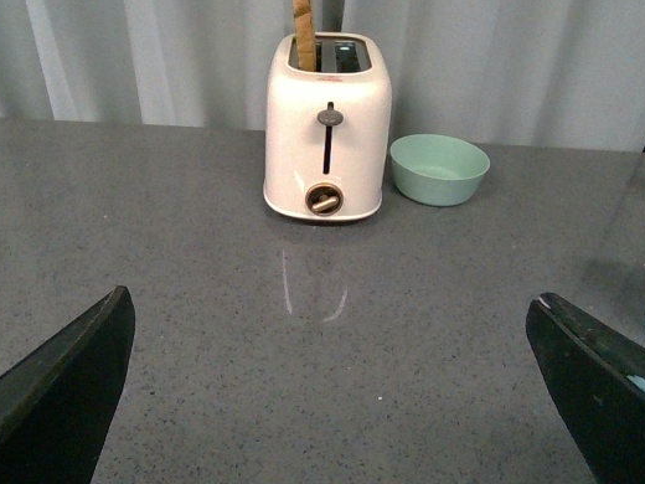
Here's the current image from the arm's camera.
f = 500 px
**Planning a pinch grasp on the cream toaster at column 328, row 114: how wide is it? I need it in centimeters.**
Somewhere near 12.2 centimeters.

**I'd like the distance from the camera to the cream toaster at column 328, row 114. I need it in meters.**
About 0.461 meters.

